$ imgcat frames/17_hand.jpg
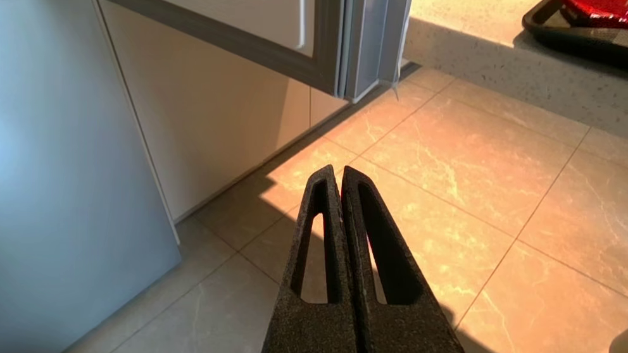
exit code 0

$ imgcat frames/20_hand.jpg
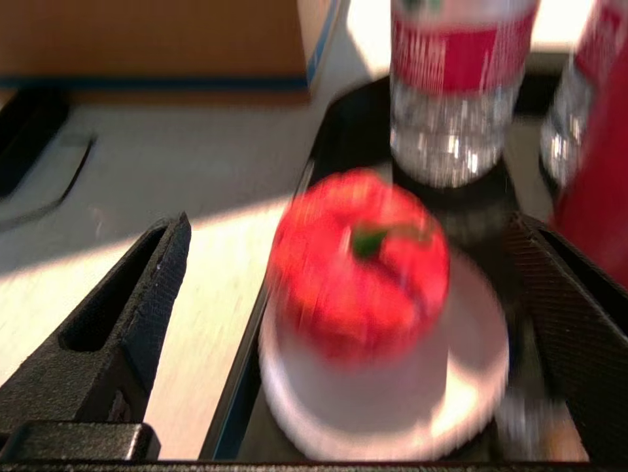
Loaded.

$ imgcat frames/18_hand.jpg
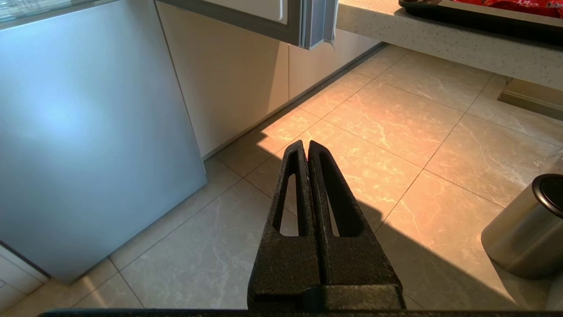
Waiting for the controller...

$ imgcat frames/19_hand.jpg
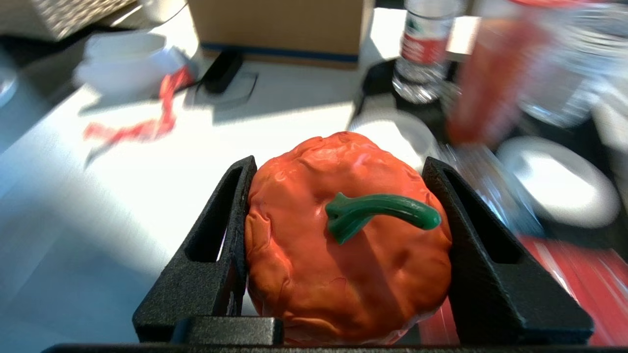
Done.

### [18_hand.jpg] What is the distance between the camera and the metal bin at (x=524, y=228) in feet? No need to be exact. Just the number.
3

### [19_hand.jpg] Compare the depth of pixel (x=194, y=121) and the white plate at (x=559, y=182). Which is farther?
pixel (x=194, y=121)

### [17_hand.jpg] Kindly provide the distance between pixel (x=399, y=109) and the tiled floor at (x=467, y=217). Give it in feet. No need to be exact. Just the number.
2

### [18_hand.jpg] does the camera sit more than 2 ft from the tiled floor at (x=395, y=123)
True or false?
true

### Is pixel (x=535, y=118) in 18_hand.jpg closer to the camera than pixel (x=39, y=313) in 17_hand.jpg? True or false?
false

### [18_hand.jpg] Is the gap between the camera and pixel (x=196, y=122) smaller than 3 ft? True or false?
false

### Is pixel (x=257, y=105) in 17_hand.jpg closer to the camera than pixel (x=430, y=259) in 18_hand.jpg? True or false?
false

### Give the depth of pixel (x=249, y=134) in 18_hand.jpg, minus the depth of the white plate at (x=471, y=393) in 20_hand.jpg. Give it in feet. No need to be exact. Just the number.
4

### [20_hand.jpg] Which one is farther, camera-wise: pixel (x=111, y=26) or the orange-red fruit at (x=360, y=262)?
pixel (x=111, y=26)

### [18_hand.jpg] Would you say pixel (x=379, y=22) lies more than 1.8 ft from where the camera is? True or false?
false

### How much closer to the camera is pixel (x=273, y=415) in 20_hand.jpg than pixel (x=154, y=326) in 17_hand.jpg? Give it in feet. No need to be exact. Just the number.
3

